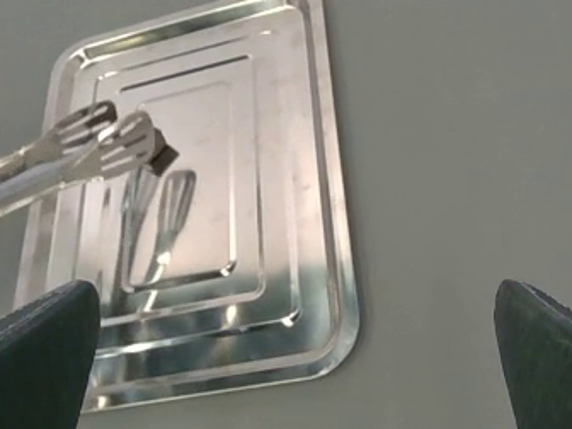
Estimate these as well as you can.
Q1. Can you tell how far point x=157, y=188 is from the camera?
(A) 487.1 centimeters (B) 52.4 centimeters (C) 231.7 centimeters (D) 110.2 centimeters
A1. B

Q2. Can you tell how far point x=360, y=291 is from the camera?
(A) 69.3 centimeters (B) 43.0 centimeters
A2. B

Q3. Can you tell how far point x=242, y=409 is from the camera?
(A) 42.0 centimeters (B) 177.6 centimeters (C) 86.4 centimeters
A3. A

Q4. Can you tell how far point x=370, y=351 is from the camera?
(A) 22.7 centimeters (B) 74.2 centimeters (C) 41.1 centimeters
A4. C

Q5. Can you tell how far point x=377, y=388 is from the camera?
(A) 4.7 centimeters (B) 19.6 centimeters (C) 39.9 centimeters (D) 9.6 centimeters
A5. C

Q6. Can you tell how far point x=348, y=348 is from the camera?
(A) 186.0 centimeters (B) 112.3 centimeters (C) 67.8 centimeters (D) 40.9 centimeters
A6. D

